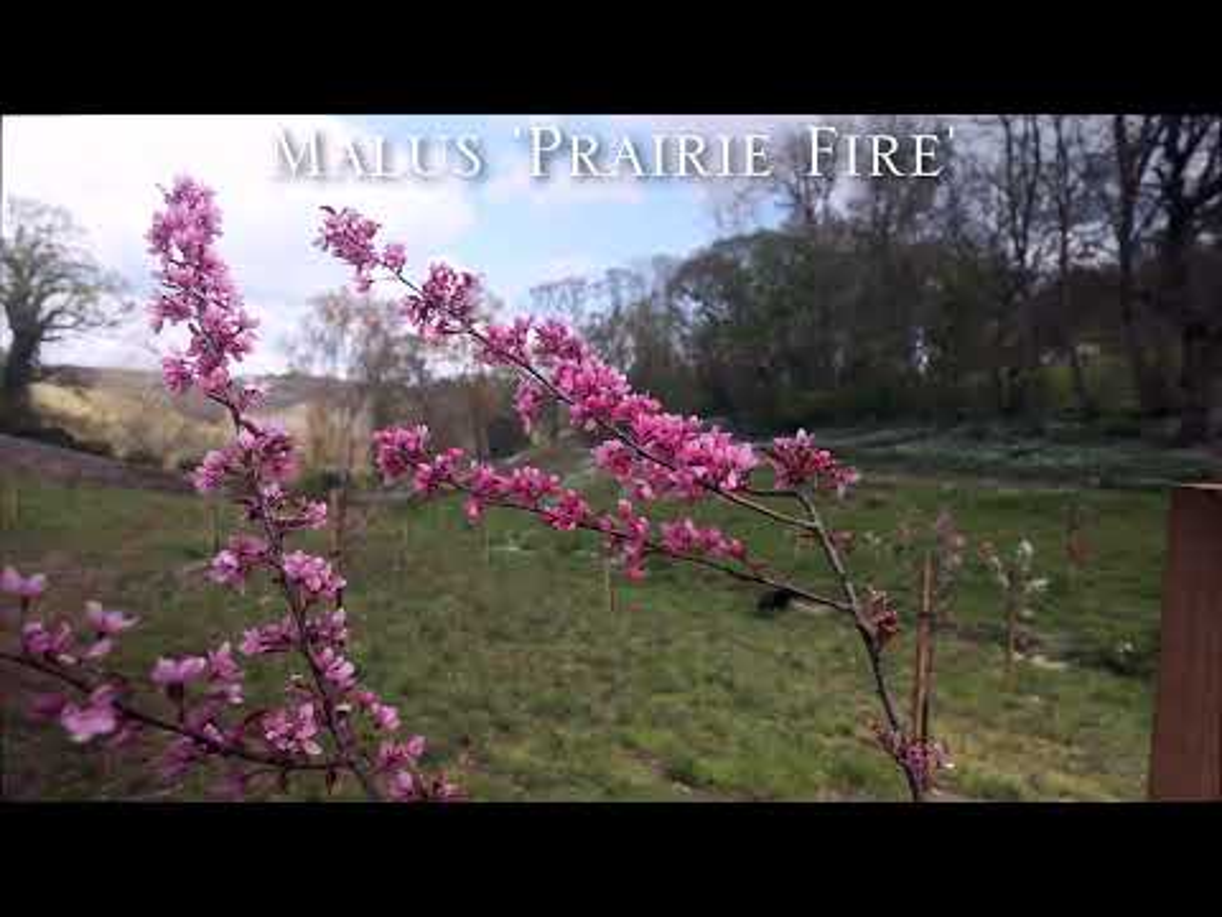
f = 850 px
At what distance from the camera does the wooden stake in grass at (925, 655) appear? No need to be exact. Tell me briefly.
The wooden stake in grass at (925, 655) sits 443 cm from the camera.

